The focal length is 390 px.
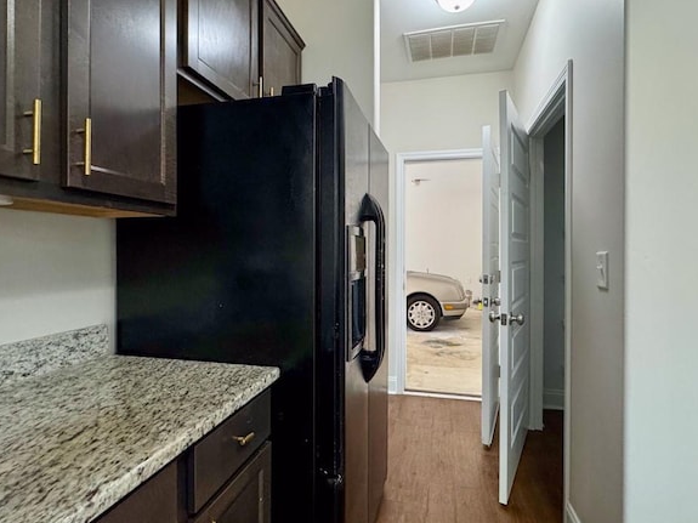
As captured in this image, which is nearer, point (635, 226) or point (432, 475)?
point (635, 226)

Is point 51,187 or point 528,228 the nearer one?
point 51,187

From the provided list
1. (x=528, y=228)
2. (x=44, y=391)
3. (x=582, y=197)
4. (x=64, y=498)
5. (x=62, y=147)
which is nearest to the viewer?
(x=64, y=498)

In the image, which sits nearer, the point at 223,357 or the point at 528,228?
the point at 223,357

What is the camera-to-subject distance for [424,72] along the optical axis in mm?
3084

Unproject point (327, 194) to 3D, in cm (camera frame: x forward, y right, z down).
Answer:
(115, -6, -20)

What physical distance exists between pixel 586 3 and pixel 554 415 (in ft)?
8.74

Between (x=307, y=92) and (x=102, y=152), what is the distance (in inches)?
22.3

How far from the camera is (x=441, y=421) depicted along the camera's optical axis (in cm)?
277

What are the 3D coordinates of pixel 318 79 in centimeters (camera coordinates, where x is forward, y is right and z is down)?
(222, -17, -106)

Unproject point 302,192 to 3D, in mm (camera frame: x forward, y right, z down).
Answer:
(1148, -136, -207)

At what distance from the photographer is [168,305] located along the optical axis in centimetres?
126

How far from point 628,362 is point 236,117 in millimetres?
1409

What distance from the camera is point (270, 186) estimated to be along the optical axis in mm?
1167

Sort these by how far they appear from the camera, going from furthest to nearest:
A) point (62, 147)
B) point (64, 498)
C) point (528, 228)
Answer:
point (528, 228) → point (62, 147) → point (64, 498)

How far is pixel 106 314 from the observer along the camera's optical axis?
4.36 ft

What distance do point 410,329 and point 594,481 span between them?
14.5 feet

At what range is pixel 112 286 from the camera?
53.0 inches

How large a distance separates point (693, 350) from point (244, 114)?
1519mm

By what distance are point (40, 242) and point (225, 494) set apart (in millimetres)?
887

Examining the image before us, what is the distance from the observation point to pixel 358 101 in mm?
2134

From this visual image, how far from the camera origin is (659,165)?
1110 mm

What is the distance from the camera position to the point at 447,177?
6.76 meters
